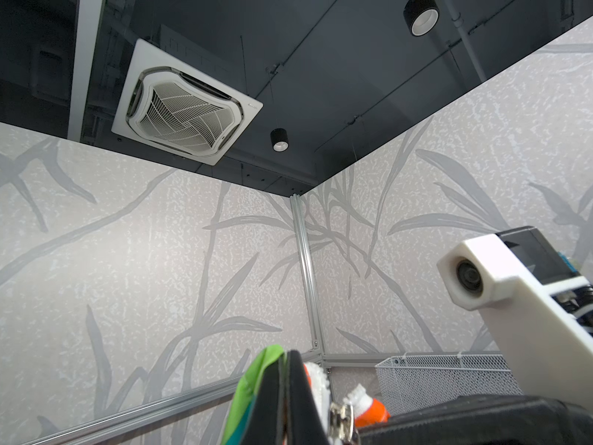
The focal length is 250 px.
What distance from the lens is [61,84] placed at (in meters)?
1.932

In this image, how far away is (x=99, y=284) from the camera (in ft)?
1.688

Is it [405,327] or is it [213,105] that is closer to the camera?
[405,327]

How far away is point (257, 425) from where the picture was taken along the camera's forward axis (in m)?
0.062

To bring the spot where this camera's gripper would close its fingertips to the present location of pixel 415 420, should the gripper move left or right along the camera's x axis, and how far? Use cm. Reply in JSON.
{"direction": "right", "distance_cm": 5.3}

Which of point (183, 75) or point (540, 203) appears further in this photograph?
point (183, 75)

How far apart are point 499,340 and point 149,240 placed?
67.2 cm

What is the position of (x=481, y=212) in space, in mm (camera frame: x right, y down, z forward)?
(436, -23, 609)

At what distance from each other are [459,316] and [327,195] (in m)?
0.526

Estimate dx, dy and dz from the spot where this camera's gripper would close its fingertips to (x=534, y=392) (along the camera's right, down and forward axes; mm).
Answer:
(123, 29, 36)

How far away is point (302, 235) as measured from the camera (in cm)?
98.5

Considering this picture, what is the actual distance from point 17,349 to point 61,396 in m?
0.108

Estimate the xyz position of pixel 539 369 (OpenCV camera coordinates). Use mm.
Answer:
(117, 66, 125)

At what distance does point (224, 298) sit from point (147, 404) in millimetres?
272

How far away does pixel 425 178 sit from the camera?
70.5cm

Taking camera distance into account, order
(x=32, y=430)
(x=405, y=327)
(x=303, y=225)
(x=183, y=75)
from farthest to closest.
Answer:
(x=183, y=75) > (x=303, y=225) > (x=405, y=327) > (x=32, y=430)

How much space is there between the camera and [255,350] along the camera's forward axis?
2.370 ft

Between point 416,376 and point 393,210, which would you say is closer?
point 416,376

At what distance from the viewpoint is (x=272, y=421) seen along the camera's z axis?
0.063 metres

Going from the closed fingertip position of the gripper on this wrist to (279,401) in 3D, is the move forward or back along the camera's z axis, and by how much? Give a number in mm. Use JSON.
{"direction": "back", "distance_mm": 24}

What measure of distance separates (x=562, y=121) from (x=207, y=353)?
3.029 ft

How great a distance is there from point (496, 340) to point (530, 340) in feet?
0.062

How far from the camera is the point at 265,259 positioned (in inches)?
33.55

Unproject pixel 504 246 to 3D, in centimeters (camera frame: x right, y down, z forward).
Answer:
(11.1, 1.2, 13.8)

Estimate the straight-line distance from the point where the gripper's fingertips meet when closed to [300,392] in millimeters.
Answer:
23

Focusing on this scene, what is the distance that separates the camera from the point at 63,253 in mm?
489

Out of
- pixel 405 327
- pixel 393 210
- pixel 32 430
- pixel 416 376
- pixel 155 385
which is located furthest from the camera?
pixel 393 210
